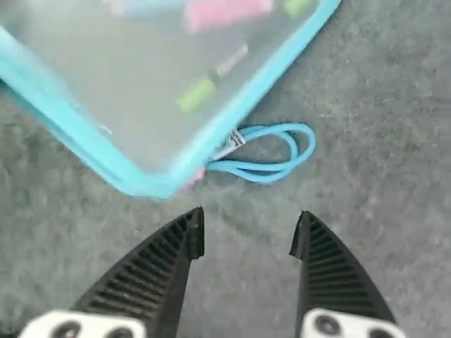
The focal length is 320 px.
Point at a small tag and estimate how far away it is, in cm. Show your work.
Location: (235, 140)
Opposite edges: (215, 160), (240, 134)
Apparent size = √((240 - 215)² + (160 - 134)²) = 36 px
True size ≈ 2.9 cm
Distance = focal length · true size / apparent size = 320 · 2.9 / 36 = 25.8 cm
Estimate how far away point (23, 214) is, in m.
0.26
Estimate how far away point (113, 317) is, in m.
0.07
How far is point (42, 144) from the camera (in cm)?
24.7
